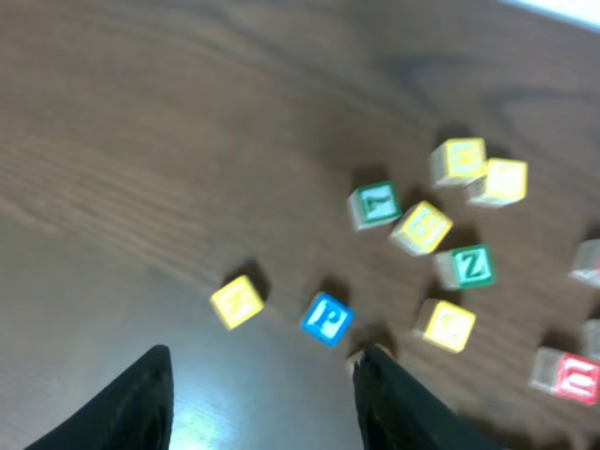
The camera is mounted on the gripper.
Prompt: Would pushing the block at (464, 264) toward the yellow-faced cube at (236, 300) send it rightward in this image?
Response: no

Prompt: Should a centred tool travel towards or away from the right side of the frame to grab the block at (464, 264)?
Response: towards

